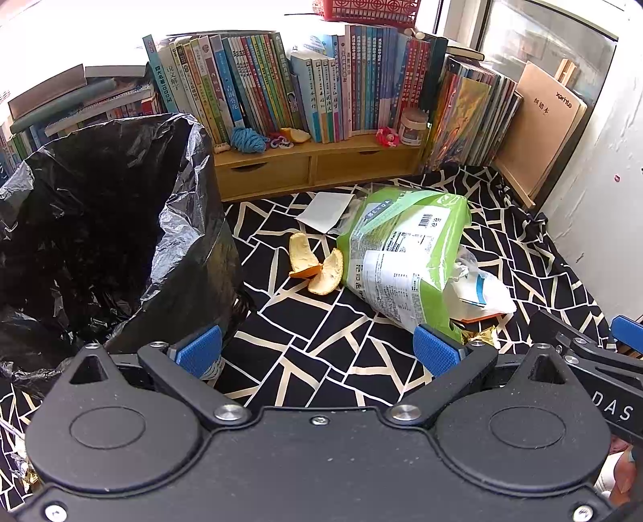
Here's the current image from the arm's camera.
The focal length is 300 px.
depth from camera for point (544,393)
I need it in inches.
Around 2.2 in.

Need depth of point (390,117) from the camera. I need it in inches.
Close to 22.5 in.

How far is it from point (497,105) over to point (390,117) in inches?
Looks like 9.9 in.

